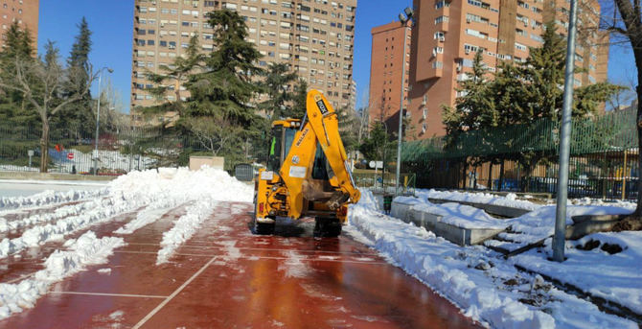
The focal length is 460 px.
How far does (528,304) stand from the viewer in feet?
19.9

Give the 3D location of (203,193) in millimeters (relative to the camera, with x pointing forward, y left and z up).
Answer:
(25047, 6444, -1578)

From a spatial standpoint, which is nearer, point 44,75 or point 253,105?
point 44,75

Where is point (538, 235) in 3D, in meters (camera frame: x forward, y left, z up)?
(9.70, -4.64, -1.51)

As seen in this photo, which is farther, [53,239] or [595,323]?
[53,239]

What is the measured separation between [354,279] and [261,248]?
10.6 feet

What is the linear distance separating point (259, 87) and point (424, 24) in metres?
34.1

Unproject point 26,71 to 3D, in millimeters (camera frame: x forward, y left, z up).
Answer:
(38531, 24883, 7849)

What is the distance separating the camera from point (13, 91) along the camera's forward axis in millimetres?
50875

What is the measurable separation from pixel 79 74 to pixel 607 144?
135 feet

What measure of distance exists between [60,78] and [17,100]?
59.5 feet

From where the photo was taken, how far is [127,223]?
13117 mm

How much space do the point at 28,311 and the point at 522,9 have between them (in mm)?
74156

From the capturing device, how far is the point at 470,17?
61781 mm

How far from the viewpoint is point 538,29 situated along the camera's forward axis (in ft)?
221

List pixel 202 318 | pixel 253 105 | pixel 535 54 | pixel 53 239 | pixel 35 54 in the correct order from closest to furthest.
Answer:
pixel 202 318 < pixel 53 239 < pixel 535 54 < pixel 253 105 < pixel 35 54

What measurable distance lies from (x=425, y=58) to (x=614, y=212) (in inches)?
2260

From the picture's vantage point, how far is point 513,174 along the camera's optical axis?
23.9 meters

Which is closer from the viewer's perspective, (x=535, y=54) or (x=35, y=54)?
(x=535, y=54)

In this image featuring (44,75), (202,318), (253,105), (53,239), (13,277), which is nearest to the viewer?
(202,318)

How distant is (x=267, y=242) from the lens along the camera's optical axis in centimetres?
1130

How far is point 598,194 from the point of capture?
57.2 feet

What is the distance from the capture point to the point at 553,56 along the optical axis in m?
24.1
